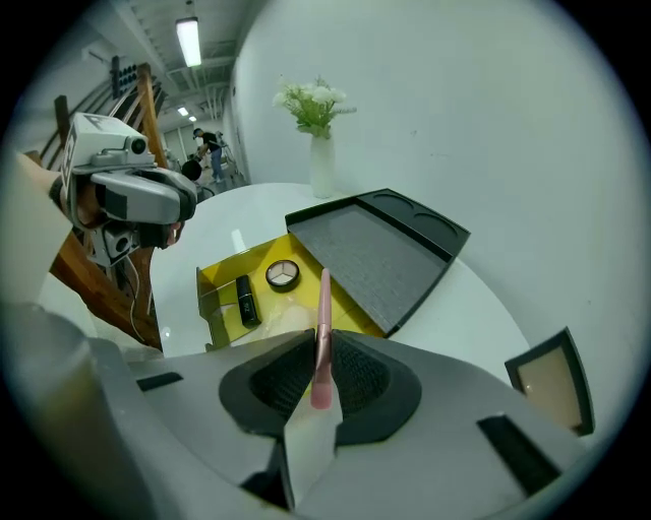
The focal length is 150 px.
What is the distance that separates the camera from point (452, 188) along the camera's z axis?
257mm

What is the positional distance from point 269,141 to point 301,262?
4.197ft

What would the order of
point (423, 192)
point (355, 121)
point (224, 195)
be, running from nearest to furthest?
point (423, 192)
point (355, 121)
point (224, 195)

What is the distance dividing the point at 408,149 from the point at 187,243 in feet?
1.891

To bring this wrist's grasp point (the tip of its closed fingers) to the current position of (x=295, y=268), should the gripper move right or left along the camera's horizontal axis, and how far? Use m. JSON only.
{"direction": "left", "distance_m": 0.036}

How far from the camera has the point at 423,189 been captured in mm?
313

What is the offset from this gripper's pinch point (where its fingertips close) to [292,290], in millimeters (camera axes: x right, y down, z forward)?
(-40, -3, 107)

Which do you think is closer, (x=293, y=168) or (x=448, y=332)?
(x=448, y=332)

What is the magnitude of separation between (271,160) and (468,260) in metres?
1.419

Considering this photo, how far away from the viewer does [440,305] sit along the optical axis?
8.02 inches

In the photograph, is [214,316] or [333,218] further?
[333,218]

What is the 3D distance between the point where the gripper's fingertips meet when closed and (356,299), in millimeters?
54

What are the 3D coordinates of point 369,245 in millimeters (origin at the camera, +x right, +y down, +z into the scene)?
(60, -15, 202)

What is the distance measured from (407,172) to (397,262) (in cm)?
28.7

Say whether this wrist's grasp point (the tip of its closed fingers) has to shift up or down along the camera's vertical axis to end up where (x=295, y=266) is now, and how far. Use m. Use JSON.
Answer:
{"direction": "up", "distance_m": 0.038}

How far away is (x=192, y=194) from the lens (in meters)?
0.092

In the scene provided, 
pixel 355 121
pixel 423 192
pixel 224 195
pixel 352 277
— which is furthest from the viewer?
pixel 224 195

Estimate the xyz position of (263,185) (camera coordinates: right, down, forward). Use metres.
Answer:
(-0.239, -0.279, 0.545)

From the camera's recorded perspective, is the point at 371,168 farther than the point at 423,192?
Yes

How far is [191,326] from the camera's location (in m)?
0.167

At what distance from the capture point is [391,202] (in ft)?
0.907

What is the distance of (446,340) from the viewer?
0.164 m

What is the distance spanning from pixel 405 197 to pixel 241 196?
498 mm

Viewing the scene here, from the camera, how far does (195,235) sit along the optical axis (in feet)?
1.037

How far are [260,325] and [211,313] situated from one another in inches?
2.52

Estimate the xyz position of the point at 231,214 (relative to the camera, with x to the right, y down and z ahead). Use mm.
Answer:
(-261, -117, 382)

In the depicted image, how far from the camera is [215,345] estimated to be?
0.123 meters
